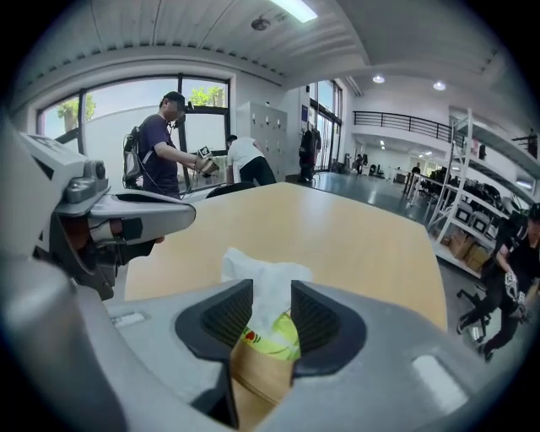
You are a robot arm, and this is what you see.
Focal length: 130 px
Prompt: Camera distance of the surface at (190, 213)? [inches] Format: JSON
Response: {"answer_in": 5.0}

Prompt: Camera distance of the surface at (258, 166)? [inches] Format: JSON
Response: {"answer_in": 61.1}

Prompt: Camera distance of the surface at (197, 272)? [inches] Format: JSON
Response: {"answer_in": 9.7}

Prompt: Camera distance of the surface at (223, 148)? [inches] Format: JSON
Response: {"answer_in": 86.4}

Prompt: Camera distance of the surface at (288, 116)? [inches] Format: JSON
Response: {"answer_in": 101.1}

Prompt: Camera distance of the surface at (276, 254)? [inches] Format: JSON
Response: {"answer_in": 12.2}

